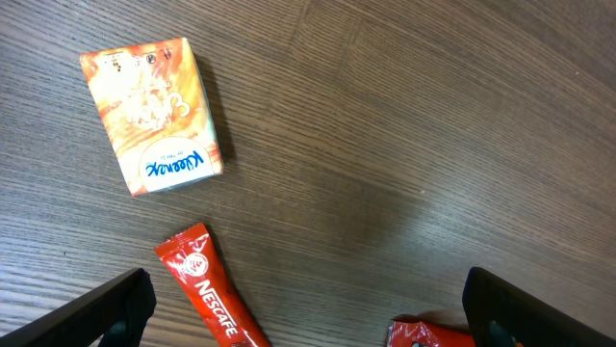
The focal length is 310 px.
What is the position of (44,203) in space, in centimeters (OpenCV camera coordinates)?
(-15.2, 1.7, 17.8)

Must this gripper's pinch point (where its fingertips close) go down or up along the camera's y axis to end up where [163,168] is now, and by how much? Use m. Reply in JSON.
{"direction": "up", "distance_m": 0.037}

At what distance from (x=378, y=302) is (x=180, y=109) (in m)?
0.20

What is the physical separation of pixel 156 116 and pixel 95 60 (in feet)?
0.12

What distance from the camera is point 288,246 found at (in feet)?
0.73

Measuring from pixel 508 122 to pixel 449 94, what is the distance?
6.3cm

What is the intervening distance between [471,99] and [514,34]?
0.06 meters

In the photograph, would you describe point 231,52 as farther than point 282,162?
No

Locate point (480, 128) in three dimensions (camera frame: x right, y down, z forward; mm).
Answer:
(137, -36, 247)

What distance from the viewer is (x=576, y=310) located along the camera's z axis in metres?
0.32

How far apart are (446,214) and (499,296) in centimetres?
18.7

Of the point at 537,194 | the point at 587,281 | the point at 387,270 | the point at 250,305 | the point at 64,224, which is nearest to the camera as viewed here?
the point at 64,224

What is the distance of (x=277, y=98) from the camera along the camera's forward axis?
20.2 centimetres

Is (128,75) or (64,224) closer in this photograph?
(128,75)

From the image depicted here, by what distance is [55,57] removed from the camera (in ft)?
0.55

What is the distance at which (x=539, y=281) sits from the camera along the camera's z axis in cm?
29.6

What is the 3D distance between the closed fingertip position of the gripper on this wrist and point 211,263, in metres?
0.12

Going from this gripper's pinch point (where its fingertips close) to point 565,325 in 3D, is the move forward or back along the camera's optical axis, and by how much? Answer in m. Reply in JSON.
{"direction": "back", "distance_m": 0.034}

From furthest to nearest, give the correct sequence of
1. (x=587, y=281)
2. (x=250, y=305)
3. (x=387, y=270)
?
(x=587, y=281) → (x=387, y=270) → (x=250, y=305)

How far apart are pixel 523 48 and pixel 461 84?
2.47 inches

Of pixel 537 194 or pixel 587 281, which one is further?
pixel 587 281

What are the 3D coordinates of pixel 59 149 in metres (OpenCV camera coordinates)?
(-0.141, -0.014, 0.175)

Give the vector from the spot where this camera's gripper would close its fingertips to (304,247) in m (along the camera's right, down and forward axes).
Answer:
(-0.002, 0.019, 0.131)

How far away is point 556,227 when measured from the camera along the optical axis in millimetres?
290

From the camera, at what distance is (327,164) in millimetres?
219

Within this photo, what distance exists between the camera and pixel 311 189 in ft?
0.72

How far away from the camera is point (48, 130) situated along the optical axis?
172mm
